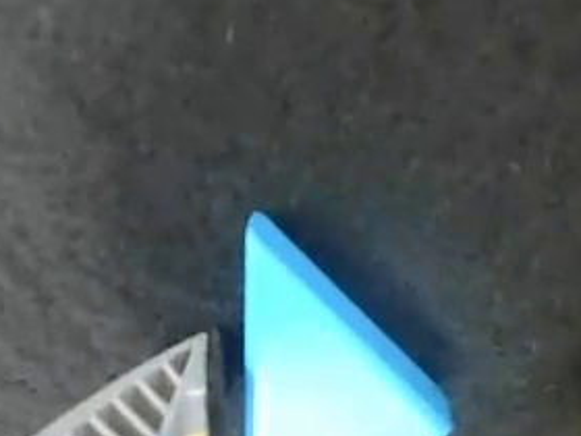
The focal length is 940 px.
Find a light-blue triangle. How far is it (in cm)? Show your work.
Position in the image: (318, 399)
Edges: (243, 391), (443, 391)
Size in pixels = 443 - 243 = 200 px
True size ≈ 2.4 cm
Distance from the camera = focal length × true size / size in pixels = 940 × 2.4 / 200 = 11.3 cm
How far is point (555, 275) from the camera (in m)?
0.109
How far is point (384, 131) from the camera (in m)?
0.104
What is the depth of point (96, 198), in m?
0.109
